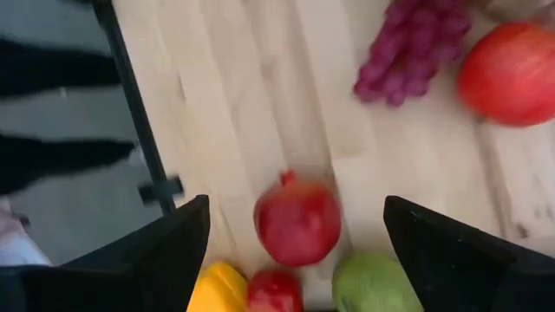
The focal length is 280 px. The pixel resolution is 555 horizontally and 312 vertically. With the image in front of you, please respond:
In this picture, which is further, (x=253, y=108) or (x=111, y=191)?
(x=111, y=191)

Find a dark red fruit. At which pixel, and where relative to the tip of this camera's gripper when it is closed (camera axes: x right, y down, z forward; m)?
(297, 220), offset (0.008, 0.032, 0.119)

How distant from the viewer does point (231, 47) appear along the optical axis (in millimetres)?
293

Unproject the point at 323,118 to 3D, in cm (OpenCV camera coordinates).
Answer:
(4.8, -3.9, 28.1)

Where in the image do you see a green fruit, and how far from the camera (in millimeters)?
[374, 283], 239 millimeters

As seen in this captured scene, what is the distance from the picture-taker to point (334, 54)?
0.27 meters

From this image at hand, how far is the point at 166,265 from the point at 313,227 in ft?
0.56

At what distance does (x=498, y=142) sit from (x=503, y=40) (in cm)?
10.2

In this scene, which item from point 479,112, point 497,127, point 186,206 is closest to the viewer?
point 186,206

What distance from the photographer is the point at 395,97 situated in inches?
9.05

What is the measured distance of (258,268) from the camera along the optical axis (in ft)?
1.07

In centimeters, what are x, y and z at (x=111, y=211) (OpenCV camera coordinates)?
(-81.9, 27.2, 140.1)

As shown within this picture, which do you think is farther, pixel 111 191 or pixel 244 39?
pixel 111 191

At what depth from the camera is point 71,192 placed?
143.5 cm

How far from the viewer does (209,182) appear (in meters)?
0.32

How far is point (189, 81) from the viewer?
1.022 ft

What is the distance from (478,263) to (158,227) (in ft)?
0.26

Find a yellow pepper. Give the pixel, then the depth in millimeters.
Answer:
(220, 289), 305 millimeters

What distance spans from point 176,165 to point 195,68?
114 millimetres

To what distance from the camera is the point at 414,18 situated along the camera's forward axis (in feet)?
0.68
